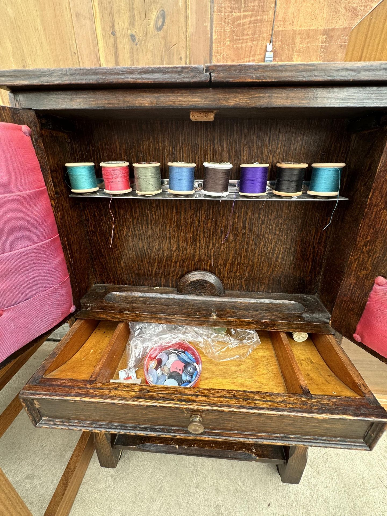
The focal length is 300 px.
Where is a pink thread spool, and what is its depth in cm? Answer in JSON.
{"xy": [116, 177], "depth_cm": 30.3}
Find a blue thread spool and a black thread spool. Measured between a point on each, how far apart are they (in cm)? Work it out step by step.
Blue thread spool: at (325, 179), depth: about 29.2 cm
Black thread spool: at (289, 179), depth: about 29.2 cm
Difference across the image: about 3.5 cm
Depth difference = 29.2 - 29.2 = 0.0 cm
Straight-line distance = sqrt(difference across the image^2 + depth difference^2) = sqrt(3.5^2 + 0.0^2) = 3.5 cm
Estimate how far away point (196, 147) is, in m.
0.320
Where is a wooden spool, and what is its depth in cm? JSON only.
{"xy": [328, 167], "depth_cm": 28.7}
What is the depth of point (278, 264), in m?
0.360
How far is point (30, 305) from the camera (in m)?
0.280
